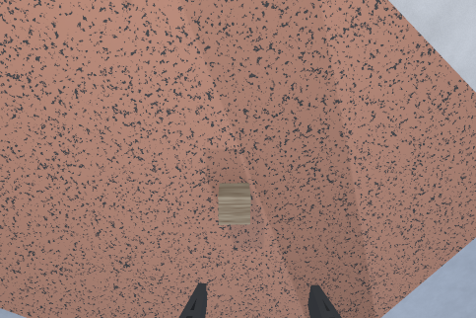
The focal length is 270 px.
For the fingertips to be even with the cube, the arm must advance 3.5 inches.
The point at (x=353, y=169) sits 6.0 inches from the gripper's fingertips.
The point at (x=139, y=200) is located 5.9 inches from the end effector's fingertips.
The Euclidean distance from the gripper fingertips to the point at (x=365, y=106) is 6.6 inches.
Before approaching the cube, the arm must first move 0.6 inches left and 0.0 inches up.
